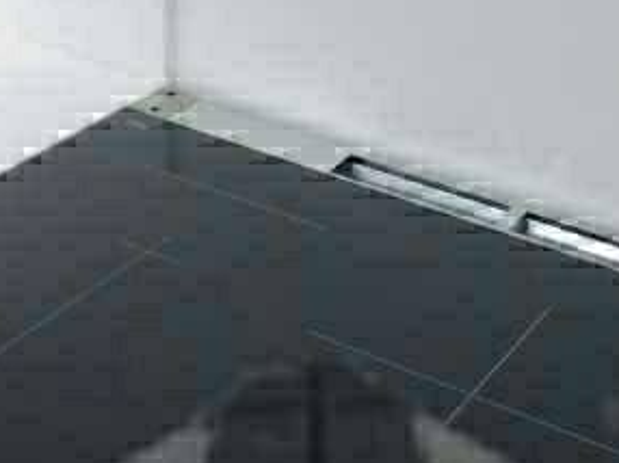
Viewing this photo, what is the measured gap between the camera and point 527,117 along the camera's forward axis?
1.002 meters

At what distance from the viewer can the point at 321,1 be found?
1.044 meters

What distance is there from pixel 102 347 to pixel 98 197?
0.585 feet

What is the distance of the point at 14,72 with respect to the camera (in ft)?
3.870

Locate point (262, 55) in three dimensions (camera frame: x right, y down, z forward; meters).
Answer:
(-0.035, -0.131, 1.090)

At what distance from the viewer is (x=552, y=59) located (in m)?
0.972

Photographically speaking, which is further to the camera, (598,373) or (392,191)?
(392,191)

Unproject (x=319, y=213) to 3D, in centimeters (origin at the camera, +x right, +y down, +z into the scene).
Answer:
(0.7, -1.3, 100.1)

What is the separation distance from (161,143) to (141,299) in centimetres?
21.1

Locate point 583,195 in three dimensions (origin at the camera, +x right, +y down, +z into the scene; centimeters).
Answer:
(19.1, -2.5, 100.5)

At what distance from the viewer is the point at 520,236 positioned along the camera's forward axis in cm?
98.8

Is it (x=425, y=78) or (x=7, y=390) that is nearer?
(x=7, y=390)

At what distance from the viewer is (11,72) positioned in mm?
1179

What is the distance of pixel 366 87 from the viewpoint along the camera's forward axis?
1.056 m

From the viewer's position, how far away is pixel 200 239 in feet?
3.149

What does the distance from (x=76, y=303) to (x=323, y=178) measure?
0.776 feet

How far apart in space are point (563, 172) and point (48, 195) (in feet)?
1.170

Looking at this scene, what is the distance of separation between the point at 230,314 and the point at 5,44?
0.437 m

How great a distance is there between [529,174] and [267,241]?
19.7cm

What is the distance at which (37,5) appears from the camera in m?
1.179

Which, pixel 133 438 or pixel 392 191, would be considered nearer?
pixel 133 438
